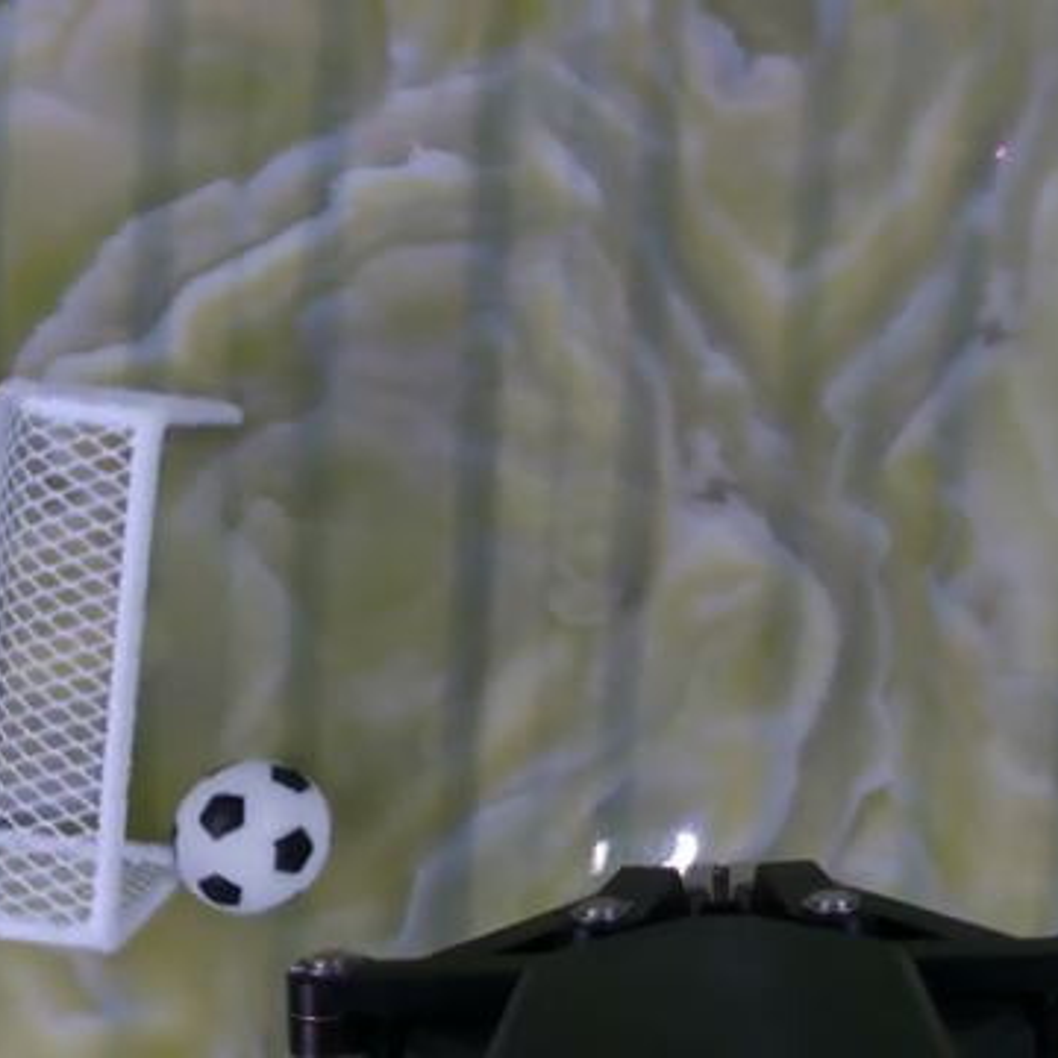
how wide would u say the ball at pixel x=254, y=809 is Around 3.4 centimeters across.
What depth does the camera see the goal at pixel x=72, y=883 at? Somewhere near 28.8 centimeters.
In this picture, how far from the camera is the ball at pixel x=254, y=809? Close to 30.5 centimeters.
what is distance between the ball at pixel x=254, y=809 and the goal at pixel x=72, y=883 Looks like 3.9 centimeters.
